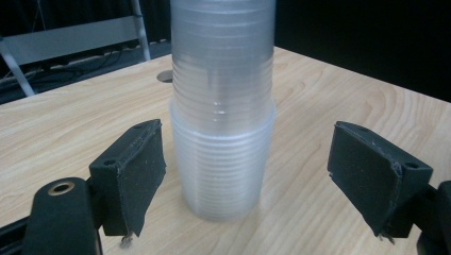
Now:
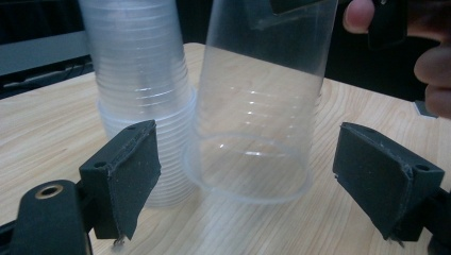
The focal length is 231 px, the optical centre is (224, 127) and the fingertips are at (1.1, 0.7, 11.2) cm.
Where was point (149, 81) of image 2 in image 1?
[230, 95]
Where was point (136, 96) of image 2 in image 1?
[213, 109]
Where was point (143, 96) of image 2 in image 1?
[220, 110]
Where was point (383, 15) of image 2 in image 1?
out of view
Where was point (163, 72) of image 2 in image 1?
[246, 88]
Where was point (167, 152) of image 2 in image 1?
[236, 170]
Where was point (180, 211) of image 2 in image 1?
[240, 228]
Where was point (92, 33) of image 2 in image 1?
[176, 36]
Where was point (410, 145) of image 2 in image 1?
out of view
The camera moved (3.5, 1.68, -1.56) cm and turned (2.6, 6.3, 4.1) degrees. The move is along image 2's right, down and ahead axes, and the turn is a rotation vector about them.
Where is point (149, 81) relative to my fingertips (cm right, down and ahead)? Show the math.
In image 1: (230, 95)
Lens distortion: small
Without the rotation = (230, 95) rotated by (-2.6, -6.3, -4.1) degrees = (203, 106)
Disparity in x = 203 - 149 = 54 px
Pixels from centre = 203 - 224 = -21 px
Depth = (focal length * move right - pixels from centre * move ahead) / disparity = (231 * 3.5 - (-21) * (-1.56)) / 54 = (808.5 - 32.76) / 54 = 775.74 / 54 = 14.4 cm
Right of the camera = (x - centre x) * depth / focal length = (149 - 224) * 14.4 / 231 = -4.7 cm
Down from the camera = (y - centre y) * depth / focal length = (81 - 127) * 14.4 / 231 = -2.9 cm
Offset = (right, down, depth) - fingertips = (-4.7, -2.9, 14.4) - (1.1, 0.7, 11.2) = (-5.8, -3.6, 3.2) cm
Between the fingers? no
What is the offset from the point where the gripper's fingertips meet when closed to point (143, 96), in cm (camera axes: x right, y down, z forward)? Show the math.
In image 1: (220, 110)
Lens distortion: small
Without the rotation = (220, 110) rotated by (-2.6, -6.3, -4.1) degrees = (194, 122)
Disparity in x = 194 - 143 = 51 px
Pixels from centre = 194 - 224 = -30 px
Depth = (focal length * move right - pixels from centre * move ahead) / disparity = (231 * 3.5 - (-30) * (-1.56)) / 51 = (808.5 - 46.8) / 51 = 761.7 / 51 = 14.9 cm
Right of the camera = (x - centre x) * depth / focal length = (143 - 224) * 14.9 / 231 = -5.2 cm
Down from the camera = (y - centre y) * depth / focal length = (96 - 127) * 14.9 / 231 = -2.0 cm
Offset = (right, down, depth) - fingertips = (-5.2, -2.0, 14.9) - (1.1, 0.7, 11.2) = (-6.3, -2.7, 3.7) cm
Between the fingers? no
